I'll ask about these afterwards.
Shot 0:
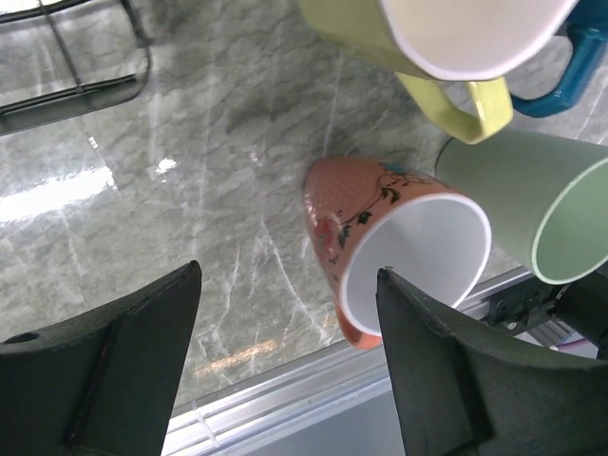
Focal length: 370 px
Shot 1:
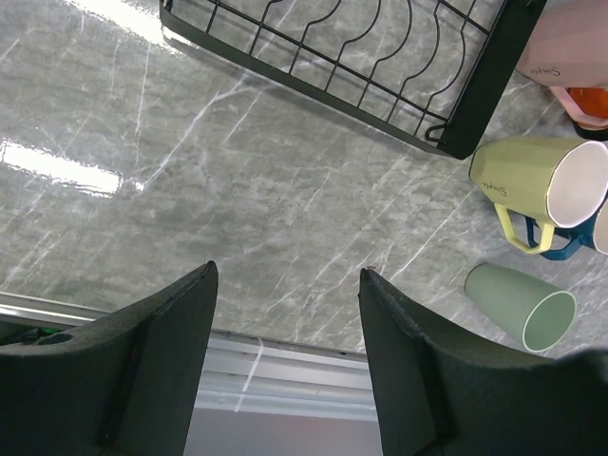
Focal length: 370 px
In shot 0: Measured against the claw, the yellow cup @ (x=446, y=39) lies right.
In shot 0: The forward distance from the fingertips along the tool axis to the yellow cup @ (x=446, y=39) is 45mm.
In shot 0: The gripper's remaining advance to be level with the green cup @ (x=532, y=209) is 50mm.
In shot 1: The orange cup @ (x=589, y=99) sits 407mm from the gripper's fingertips.
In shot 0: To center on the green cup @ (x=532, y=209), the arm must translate right.
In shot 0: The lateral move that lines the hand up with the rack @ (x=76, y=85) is 109mm left.
